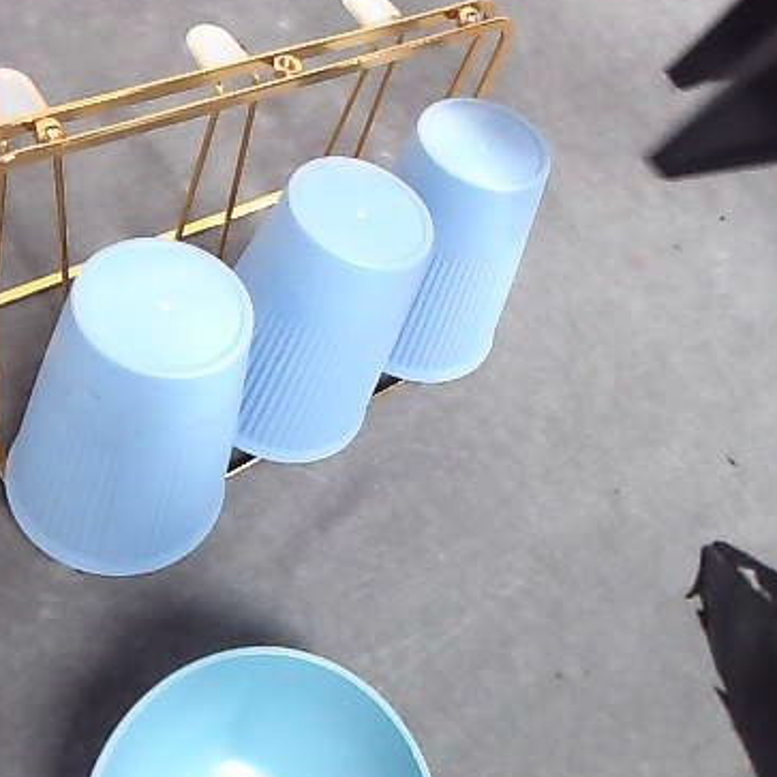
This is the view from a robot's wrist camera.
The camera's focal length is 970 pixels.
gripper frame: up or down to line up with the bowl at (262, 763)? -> down
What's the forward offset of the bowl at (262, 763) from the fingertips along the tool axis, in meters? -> 0.184
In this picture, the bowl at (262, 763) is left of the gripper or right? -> left
